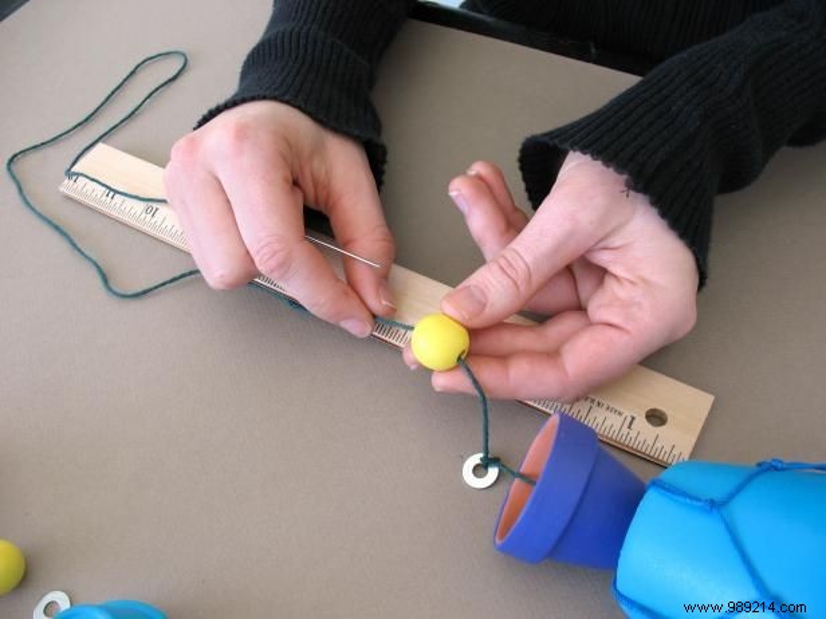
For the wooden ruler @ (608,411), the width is 3.3 centimetres.
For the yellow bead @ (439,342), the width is 2.5 centimetres.
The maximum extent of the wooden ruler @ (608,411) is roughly 29.5 centimetres.
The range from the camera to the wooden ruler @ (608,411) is 44.5 centimetres.
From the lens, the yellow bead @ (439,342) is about 42.3 centimetres away.
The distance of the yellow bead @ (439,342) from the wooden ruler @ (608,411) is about 8.3 centimetres.
